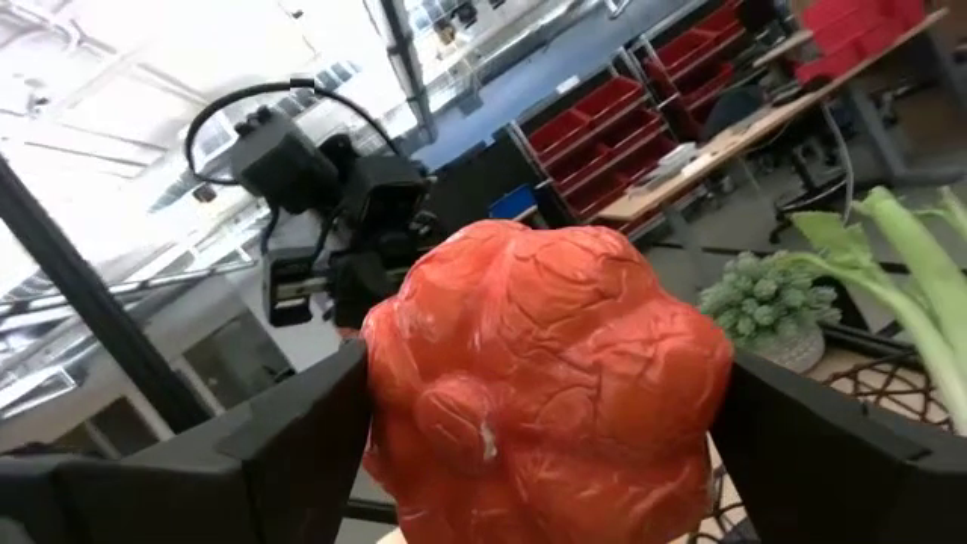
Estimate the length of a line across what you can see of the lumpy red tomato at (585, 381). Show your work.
Real size ≈ 6.5 cm
Opposite edges: (369, 381), (729, 381)
Size in the image = 729 − 369 = 360 px
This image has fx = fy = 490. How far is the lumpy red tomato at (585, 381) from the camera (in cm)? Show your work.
Depth = focal length × real size ÷ size in the image = 490 × 6.5 ÷ 360 = 8.8 cm
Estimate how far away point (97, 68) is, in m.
2.709
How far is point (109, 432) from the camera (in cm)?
479.0
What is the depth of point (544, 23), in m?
4.599
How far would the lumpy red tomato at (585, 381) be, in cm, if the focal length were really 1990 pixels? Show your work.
Depth = focal length × real size ÷ size in the image = 1990 × 6.5 ÷ 360 = 35.9 cm
